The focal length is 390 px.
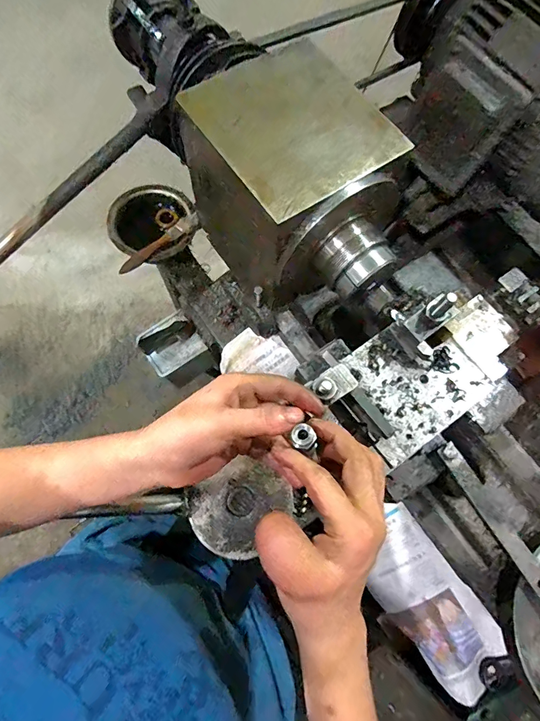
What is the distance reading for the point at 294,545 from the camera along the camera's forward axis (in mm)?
240

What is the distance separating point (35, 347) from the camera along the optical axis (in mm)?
1391

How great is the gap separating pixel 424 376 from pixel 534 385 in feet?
0.982

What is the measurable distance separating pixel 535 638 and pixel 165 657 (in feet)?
1.128

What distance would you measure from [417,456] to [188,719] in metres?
0.300

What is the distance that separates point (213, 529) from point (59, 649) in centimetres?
15.7

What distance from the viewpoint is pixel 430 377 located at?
1.291 ft

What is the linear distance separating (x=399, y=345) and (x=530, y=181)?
0.319m

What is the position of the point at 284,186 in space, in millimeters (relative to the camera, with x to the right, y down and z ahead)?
(13, -151, 342)

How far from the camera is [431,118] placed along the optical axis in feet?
1.693

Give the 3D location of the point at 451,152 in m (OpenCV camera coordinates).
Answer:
(0.236, -0.269, 0.510)

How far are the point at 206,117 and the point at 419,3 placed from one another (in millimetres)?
394

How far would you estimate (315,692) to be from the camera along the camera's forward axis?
245 millimetres

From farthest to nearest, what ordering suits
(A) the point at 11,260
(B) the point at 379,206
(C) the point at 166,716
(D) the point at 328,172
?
(A) the point at 11,260
(B) the point at 379,206
(D) the point at 328,172
(C) the point at 166,716

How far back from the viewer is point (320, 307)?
52.2 centimetres

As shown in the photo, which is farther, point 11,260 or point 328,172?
point 11,260

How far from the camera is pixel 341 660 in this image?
0.246 metres

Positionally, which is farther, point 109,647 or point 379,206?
point 379,206

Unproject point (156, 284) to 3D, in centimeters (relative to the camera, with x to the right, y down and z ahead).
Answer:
(-41.8, -27.8, 144.2)

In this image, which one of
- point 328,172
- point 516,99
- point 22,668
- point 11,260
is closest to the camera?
point 22,668

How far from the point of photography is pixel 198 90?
0.370 metres

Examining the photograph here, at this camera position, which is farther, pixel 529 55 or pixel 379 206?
pixel 379 206

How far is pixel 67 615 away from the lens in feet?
0.857
